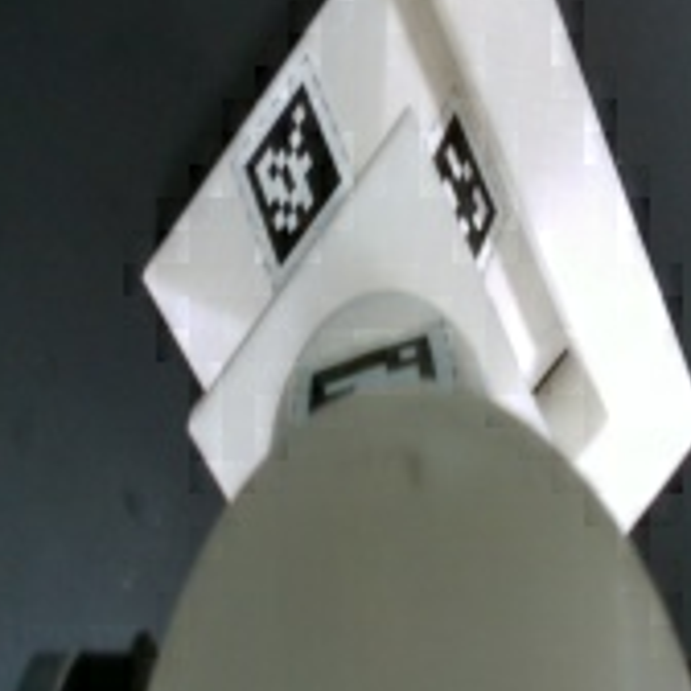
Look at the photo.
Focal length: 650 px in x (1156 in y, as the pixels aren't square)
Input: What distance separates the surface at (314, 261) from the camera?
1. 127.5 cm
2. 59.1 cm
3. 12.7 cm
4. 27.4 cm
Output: 3
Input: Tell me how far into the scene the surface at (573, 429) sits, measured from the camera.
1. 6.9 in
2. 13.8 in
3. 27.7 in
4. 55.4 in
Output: 1
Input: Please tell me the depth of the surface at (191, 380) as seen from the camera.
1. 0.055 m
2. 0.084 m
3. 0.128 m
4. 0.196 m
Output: 4
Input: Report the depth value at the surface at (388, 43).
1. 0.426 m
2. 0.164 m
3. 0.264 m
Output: 2
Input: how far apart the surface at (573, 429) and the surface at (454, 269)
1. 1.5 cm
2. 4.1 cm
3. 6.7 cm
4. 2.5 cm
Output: 3
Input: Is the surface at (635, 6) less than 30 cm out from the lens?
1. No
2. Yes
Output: 2
